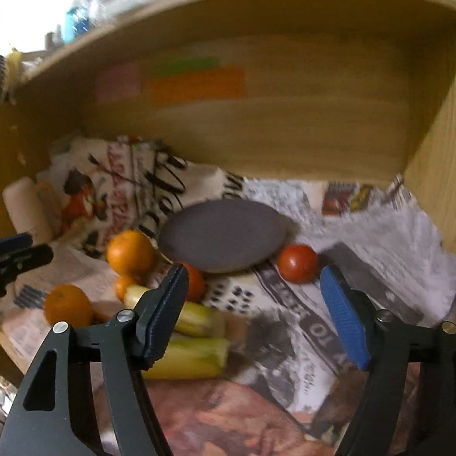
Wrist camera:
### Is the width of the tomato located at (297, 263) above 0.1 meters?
nope

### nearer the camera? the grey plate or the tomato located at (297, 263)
the tomato

